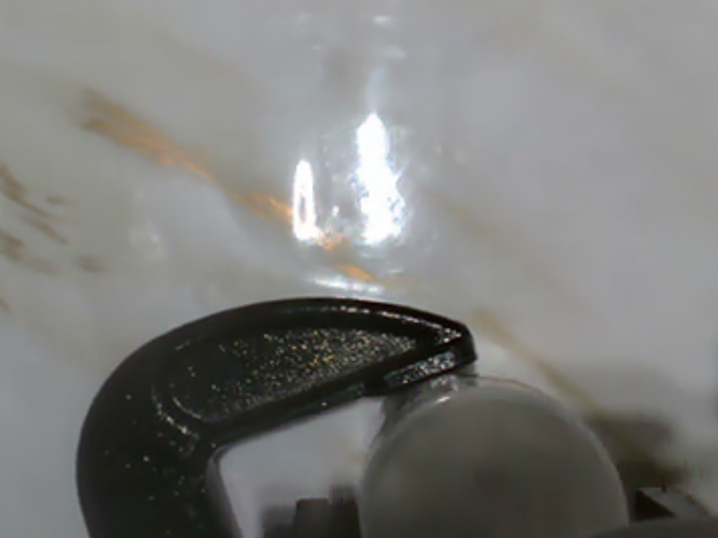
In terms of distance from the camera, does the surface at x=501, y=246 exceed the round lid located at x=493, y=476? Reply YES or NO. YES
